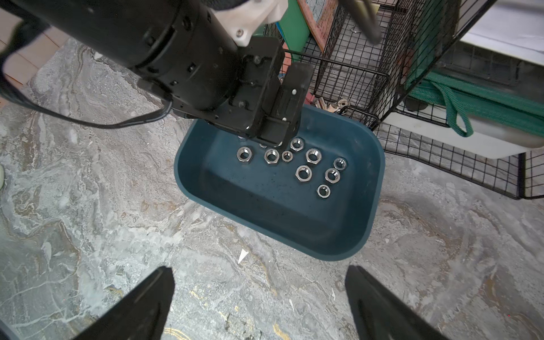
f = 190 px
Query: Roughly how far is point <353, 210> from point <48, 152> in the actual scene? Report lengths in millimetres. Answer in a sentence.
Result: It comes to 519 mm.
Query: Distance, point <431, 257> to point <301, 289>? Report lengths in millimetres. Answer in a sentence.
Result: That's roughly 176 mm.
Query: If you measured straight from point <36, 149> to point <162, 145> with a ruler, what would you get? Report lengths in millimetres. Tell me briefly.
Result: Looks like 238 mm.
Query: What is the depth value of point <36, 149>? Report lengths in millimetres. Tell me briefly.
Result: 345 mm or so.
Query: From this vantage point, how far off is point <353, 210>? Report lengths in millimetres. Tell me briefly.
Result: Around 260 mm.
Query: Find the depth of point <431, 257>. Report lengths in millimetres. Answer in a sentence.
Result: The camera is 252 mm from point <431, 257>.
